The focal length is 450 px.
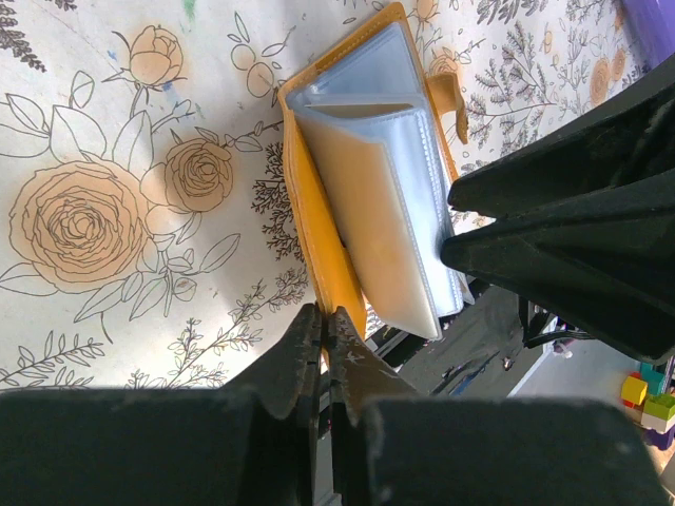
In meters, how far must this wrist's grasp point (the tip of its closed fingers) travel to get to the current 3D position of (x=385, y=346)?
0.13

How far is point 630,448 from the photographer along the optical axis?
31mm

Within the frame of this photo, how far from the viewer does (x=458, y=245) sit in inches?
6.25

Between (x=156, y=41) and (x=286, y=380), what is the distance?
117mm

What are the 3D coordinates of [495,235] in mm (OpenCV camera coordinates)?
(52, -6, 152)

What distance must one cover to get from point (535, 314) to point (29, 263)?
1.167 feet

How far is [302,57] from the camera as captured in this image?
17.8 centimetres

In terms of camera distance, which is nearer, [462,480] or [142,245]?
[462,480]

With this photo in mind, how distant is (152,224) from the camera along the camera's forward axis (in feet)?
0.50

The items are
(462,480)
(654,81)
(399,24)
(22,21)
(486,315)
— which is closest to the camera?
(462,480)

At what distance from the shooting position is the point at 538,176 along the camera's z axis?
174mm

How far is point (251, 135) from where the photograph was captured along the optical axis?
171 mm

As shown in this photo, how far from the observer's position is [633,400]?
679mm

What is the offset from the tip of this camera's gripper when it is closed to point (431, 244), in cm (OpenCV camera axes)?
(3.7, -2.3, 0.7)

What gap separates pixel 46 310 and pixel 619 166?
197 mm

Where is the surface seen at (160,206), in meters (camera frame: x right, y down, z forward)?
(-0.060, -0.016, 0.153)

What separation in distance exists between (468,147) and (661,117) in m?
0.13

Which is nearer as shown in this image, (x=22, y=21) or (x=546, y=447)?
(x=546, y=447)

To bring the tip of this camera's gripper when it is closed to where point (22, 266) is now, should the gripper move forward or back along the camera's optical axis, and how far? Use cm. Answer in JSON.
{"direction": "back", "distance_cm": 2.0}

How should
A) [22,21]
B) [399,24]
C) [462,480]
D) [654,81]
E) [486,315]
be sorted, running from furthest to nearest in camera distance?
[486,315]
[399,24]
[654,81]
[22,21]
[462,480]

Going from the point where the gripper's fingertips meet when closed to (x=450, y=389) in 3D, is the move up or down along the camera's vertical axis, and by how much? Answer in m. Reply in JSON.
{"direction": "down", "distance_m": 0.076}

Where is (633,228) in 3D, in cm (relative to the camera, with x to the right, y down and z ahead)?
(8.5, -0.7, 13.0)

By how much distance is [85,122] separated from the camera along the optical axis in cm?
13.2

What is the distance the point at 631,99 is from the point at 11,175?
0.19 metres

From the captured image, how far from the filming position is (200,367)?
6.97 inches

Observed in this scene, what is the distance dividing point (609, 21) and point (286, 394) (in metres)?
0.42
